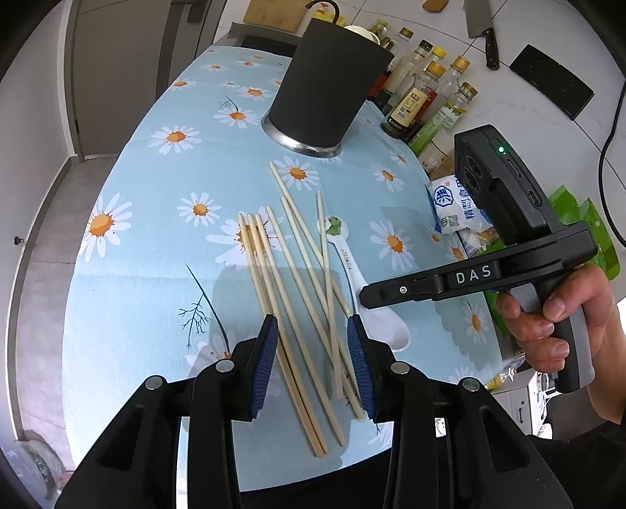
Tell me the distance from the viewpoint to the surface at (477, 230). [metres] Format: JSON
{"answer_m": 0.309}
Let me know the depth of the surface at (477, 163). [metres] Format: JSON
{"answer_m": 0.118}
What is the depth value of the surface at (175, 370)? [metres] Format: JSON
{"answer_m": 0.120}
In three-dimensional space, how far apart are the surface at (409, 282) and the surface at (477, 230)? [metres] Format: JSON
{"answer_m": 0.254}
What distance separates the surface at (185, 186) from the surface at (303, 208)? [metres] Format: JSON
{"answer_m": 0.115}
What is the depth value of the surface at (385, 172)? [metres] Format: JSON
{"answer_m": 0.338}
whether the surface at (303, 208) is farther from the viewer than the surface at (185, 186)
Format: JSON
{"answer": true}
